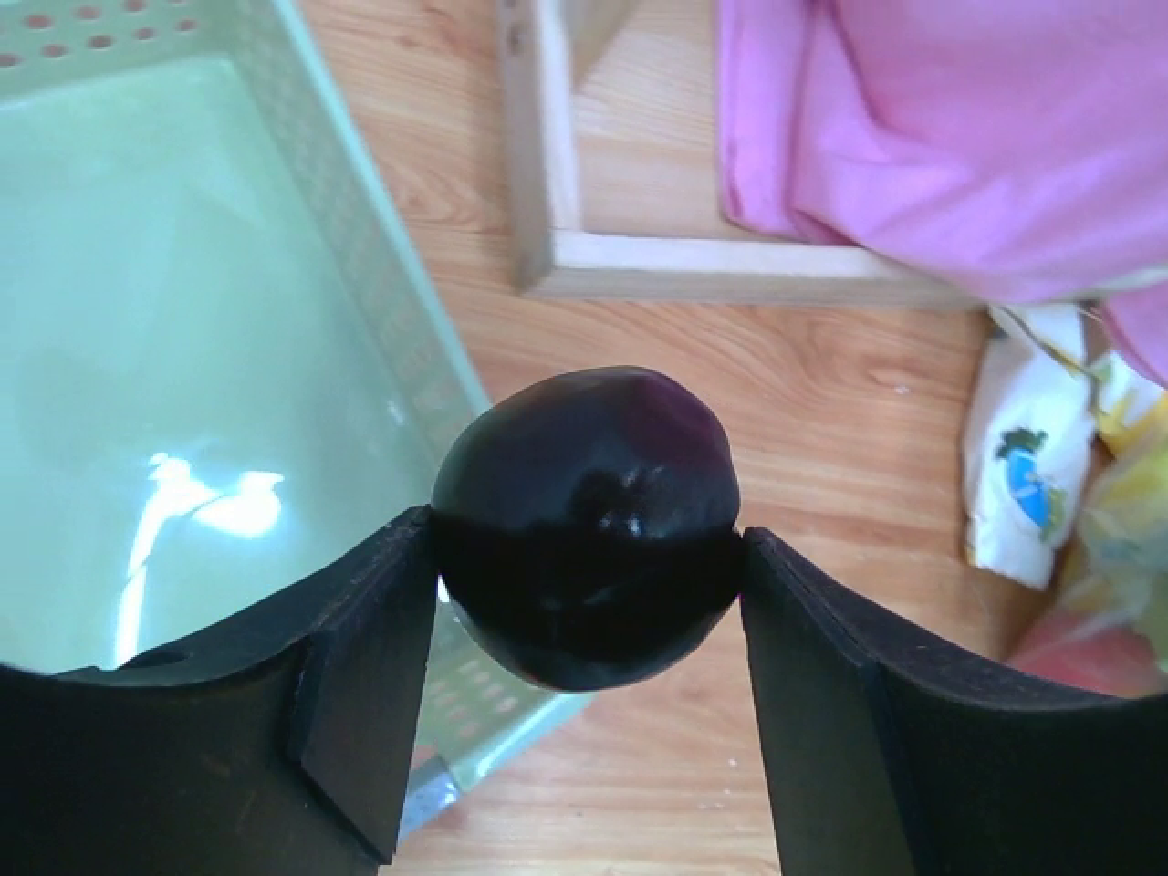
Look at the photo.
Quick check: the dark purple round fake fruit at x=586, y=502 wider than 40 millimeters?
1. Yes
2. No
1
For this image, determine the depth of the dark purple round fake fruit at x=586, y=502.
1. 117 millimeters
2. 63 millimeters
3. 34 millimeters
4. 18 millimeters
1
